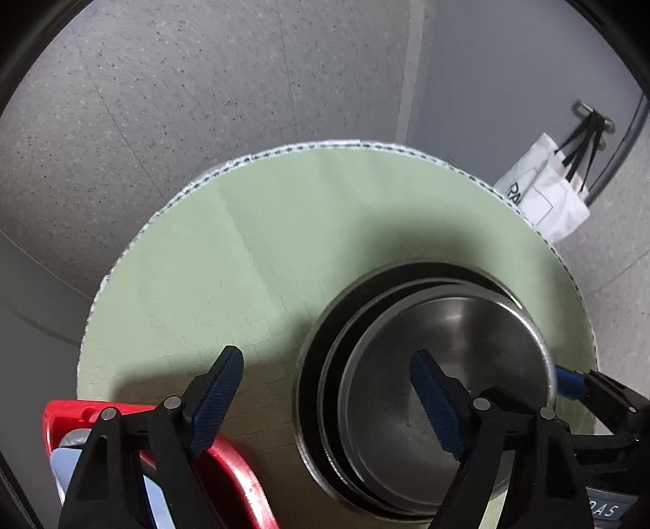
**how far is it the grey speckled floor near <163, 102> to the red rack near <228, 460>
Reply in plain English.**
Looks like 0.699 m.

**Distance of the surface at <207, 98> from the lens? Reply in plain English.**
0.466 m, roughly.

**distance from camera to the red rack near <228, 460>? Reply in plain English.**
Somewhere near 0.110 m.

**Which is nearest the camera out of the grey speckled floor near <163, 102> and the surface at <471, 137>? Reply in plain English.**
It looks like the grey speckled floor near <163, 102> is nearer.

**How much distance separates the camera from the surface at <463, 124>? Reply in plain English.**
That's 0.705 m.

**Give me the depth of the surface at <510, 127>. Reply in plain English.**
It's roughly 0.532 m from the lens.

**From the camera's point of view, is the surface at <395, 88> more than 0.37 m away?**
yep

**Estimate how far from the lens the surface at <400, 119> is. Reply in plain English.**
That's 0.854 m.

